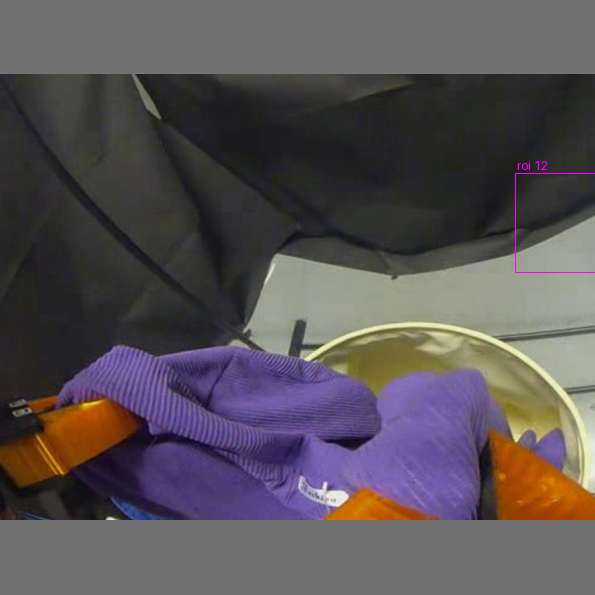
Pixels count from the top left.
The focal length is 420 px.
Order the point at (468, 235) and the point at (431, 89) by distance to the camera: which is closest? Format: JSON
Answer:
{"result": "point at (431, 89)"}
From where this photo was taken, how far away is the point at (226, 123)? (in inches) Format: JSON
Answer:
{"result_in": 35.6}
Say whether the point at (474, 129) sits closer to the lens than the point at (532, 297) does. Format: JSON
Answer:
{"result": true}
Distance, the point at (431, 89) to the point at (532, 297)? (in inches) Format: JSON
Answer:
{"result_in": 23.7}
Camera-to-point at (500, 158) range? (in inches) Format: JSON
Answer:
{"result_in": 29.7}
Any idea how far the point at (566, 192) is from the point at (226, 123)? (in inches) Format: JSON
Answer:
{"result_in": 33.1}
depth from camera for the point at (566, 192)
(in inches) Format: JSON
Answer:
{"result_in": 29.7}
